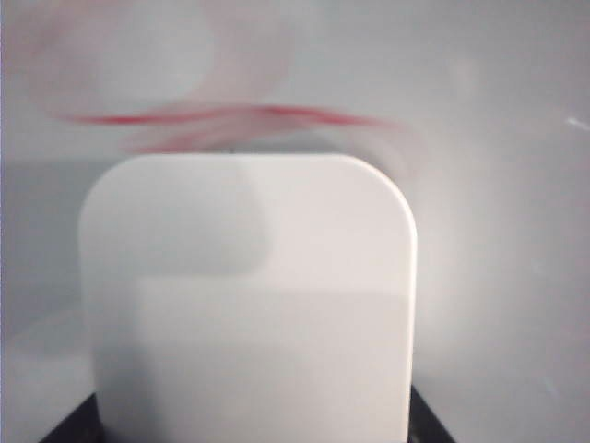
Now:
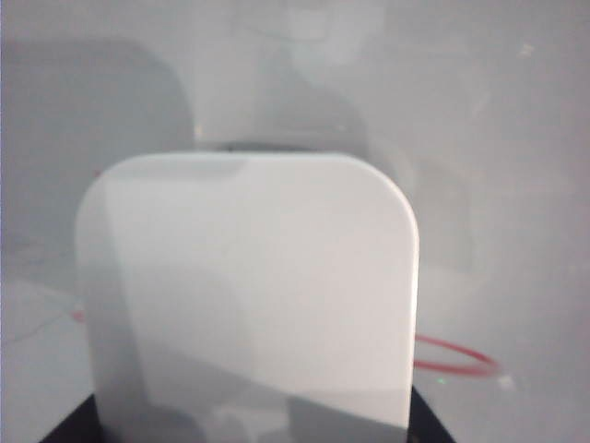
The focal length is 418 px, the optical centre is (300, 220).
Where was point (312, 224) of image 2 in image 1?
moved
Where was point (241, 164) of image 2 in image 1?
moved
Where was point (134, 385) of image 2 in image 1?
moved
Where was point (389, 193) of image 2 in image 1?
moved
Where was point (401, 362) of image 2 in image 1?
moved
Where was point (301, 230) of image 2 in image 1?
moved
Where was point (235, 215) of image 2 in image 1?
moved
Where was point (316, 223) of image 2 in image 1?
moved
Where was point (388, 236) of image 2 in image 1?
moved
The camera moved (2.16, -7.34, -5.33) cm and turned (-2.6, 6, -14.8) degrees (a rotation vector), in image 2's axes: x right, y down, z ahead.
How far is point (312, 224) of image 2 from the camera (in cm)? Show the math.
Match in image 1: it moved, so can't triangulate
Depth: about 7.6 cm
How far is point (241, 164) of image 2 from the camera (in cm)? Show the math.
Match in image 1: it moved, so can't triangulate
Depth: about 7.4 cm
